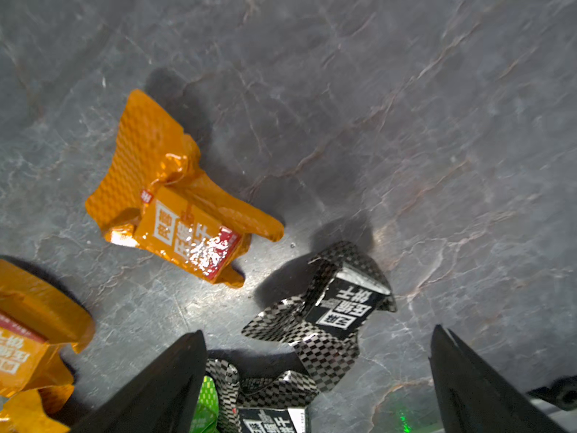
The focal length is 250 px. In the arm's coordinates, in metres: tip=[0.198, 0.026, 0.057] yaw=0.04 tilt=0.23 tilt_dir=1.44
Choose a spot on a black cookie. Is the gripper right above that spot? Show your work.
Black cookie: at (333, 308)
Where the gripper would land: (313, 304)
Gap right in the image ≈ 0.010 m
Gap up in the image ≈ -0.002 m
Image right, in the arm's axes = (cos(yaw), sin(yaw)) = (cos(0.04), sin(0.04)) = (0.999, 0.040)
Image up, in the arm's axes = (-sin(yaw), cos(yaw)) = (-0.040, 0.999)
Move = gap right * image right + gap up * image up = 0.010 * (0.999, 0.040) + (-0.002) * (-0.040, 0.999) = (0.010, -0.002) m
Target = tip + move = (0.198, 0.026) + (0.010, -0.002) = (0.208, 0.024) m
Length of the move = sqrt(0.010^2 + (-0.002)^2) = 0.010 m
Lined up (within 0.02 m)? 0.010 < 0.02, so yes
